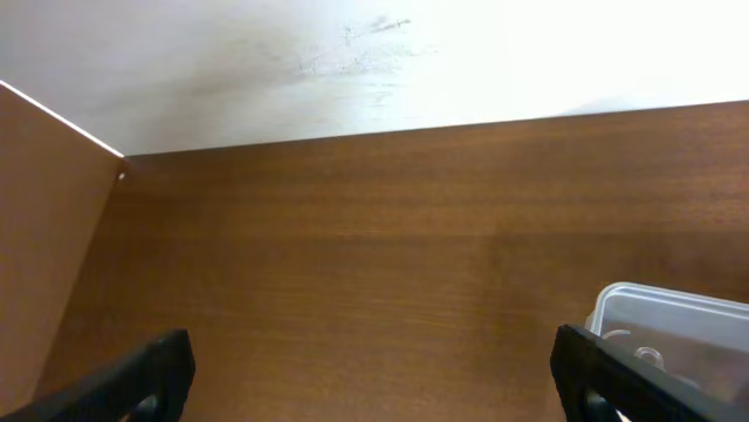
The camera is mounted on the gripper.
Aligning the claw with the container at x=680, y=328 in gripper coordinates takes 0.26 m to the right and 0.16 m down.
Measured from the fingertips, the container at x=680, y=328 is 0.36 m away.
